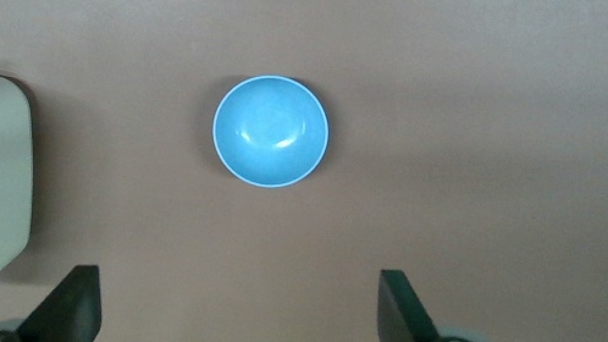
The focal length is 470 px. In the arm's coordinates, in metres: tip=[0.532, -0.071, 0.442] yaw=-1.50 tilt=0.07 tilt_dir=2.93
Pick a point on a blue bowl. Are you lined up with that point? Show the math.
Blue bowl: at (270, 128)
Spot straight below the gripper: (268, 111)
Gap right in the picture ≈ 0.001 m
Gap up in the picture ≈ -0.022 m
Picture right, in the arm's axes = (cos(yaw), sin(yaw)) = (cos(-1.50), sin(-1.50)) = (0.071, -0.997)
Picture up, in the arm's axes = (-sin(yaw), cos(yaw)) = (0.997, 0.071)
Move = gap right × picture right + gap up × picture up = 0.001 × (0.071, -0.997) + (-0.022) × (0.997, 0.071) = (-0.022, -0.003) m
New position = tip + move = (0.532, -0.071) + (-0.022, -0.003) = (0.510, -0.074) m
Length of the move = √((-0.022)² + (-0.003)²) = 0.022 m
Lined up (within 0.02 m)? 0.022 ≥ 0.02, so no
